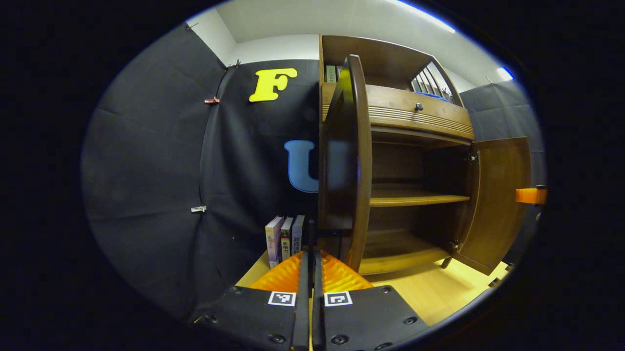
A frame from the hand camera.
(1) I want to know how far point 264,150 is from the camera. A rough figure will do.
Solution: It's roughly 0.80m from the lens.
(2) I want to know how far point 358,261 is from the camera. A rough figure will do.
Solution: It's roughly 0.11m from the lens.
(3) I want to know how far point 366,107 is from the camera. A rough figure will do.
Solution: It's roughly 0.10m from the lens.
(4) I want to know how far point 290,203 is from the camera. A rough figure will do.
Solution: It's roughly 0.83m from the lens.
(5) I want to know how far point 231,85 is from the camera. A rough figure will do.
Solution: It's roughly 0.75m from the lens.
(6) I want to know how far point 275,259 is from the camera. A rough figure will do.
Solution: It's roughly 0.54m from the lens.
